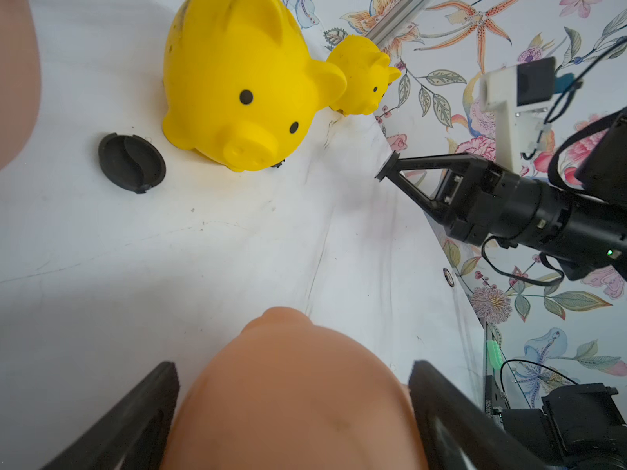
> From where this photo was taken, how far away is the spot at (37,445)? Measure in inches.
That's 3.5 inches.
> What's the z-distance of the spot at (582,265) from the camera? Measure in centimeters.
Its depth is about 24.6 centimeters.
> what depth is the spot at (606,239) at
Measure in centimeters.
23.3 centimeters or so.
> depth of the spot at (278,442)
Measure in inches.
Estimated at 2.6 inches.
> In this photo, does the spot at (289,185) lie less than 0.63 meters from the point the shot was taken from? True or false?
True.
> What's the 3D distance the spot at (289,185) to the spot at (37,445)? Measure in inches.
9.1 inches or so.
